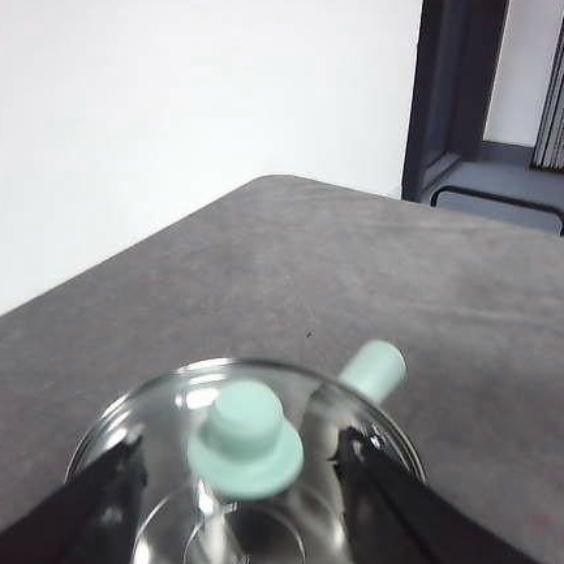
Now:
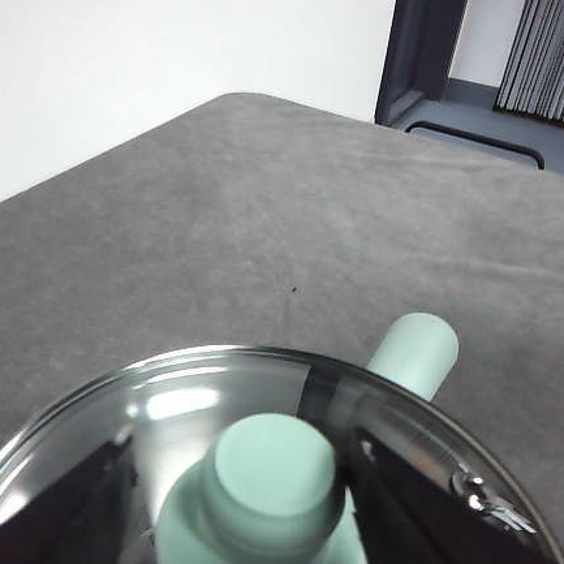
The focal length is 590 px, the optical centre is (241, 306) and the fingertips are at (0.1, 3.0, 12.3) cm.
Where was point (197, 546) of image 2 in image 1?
[209, 449]
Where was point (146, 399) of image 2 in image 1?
[187, 394]
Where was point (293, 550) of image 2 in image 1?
[256, 444]
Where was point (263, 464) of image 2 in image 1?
[242, 404]
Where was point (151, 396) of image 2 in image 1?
[189, 393]
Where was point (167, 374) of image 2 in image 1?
[199, 377]
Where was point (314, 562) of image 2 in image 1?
[269, 455]
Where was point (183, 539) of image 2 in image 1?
[202, 448]
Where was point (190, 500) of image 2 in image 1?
[205, 431]
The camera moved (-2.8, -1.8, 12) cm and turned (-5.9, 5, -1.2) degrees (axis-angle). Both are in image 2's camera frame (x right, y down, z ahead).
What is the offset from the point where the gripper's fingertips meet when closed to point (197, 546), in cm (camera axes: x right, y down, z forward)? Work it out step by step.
In image 1: (209, 449)
Lens distortion: small
Without the rotation = (209, 449) rotated by (5.9, -5, 1.2) degrees = (156, 386)
Shift in y = 386 - 546 = -160 px
Pixels from centre = 386 - 306 = 80 px
Depth = (focal length · move down - pixels from centre · move ahead) / shift = (590 · (-1.8) - 80 · 12) / (-160) = (-1062 - 960) / (-160) = -2022 / (-160) = 12.6 cm
Right of the camera = (x - centre x) · depth / focal length = (197 - 241) · 12.6 / 590 = -0.9 cm
Down from the camera = (y - centre y) · depth / focal length = (546 - 306) · 12.6 / 590 = 5.1 cm
Offset = (right, down, depth) - fingertips = (-0.9, 5.1, 12.6) - (0.1, 3.0, 12.3) = (-1.0, 2.1, 0.3) cm
Would the fingertips close on that exact spot? no
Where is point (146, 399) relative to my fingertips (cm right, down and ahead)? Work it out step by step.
In image 1: (187, 394)
Lens distortion: small
Without the rotation = (187, 394) rotated by (5.9, -5, 1.2) degrees = (134, 332)
Shift in y = 332 - 399 = -67 px
Pixels from centre = 332 - 306 = 26 px
Depth = (focal length · move down - pixels from centre · move ahead) / shift = (590 · (-1.8) - 26 · 12) / (-67) = (-1062 - 312) / (-67) = -1374 / (-67) = 20.5 cm
Right of the camera = (x - centre x) · depth / focal length = (146 - 241) · 20.5 / 590 = -3.3 cm
Down from the camera = (y - centre y) · depth / focal length = (399 - 306) · 20.5 / 590 = 3.2 cm
Offset = (right, down, depth) - fingertips = (-3.3, 3.2, 20.5) - (0.1, 3.0, 12.3) = (-3.4, 0.2, 8.2) cm
Would the fingertips close on that exact spot? no
